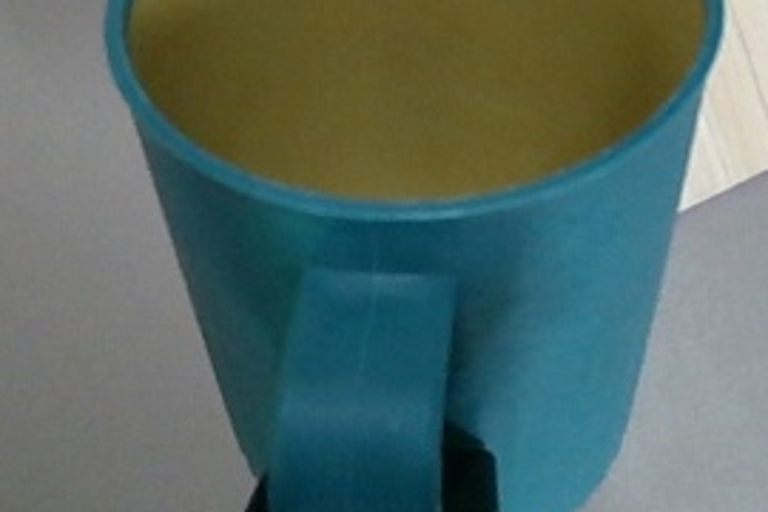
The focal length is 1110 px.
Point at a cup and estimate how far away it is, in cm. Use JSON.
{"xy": [413, 55], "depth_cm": 20.5}
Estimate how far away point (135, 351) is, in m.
0.409
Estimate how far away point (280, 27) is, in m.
0.188
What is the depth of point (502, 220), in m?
0.128
